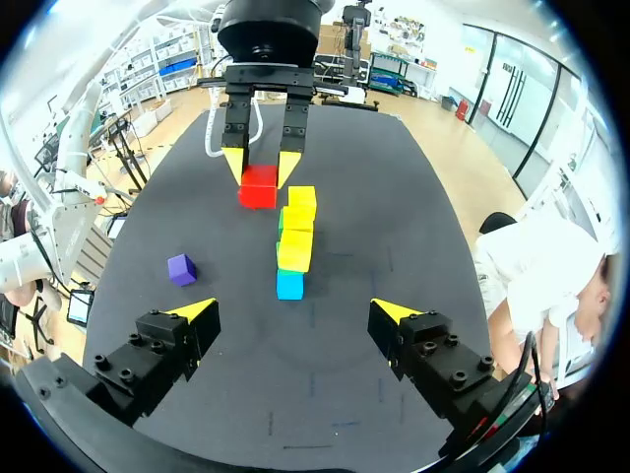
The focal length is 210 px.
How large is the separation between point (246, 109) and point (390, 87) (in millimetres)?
4322

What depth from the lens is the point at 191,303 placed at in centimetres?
24.0

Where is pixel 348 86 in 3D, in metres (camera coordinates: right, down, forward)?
(0.568, -1.728, 2.038)

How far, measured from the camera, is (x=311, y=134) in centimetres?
47.6

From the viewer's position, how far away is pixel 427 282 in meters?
0.27

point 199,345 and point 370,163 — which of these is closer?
point 199,345

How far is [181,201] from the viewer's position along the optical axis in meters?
0.34

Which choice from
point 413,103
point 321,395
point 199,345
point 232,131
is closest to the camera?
point 199,345

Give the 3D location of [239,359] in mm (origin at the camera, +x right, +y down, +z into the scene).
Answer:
(-73, 154, 204)

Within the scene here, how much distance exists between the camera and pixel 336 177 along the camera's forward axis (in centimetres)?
38.4

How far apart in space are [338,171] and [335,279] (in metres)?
0.22

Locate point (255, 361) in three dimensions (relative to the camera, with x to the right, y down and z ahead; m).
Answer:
(-0.054, 0.154, 0.204)

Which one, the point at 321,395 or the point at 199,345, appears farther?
the point at 321,395

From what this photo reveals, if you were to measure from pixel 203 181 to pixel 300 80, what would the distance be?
0.30m

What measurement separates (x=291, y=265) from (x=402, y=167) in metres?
0.37

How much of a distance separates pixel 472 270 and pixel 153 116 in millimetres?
3402

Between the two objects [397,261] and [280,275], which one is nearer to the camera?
[280,275]

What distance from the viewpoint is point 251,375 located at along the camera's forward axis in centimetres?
19.3

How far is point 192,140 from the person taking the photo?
46.6 cm

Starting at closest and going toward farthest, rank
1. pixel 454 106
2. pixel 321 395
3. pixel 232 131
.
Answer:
pixel 232 131 → pixel 321 395 → pixel 454 106

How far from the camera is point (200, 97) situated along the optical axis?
2.71m

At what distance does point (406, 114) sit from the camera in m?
2.47

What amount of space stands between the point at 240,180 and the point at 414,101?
4.27m
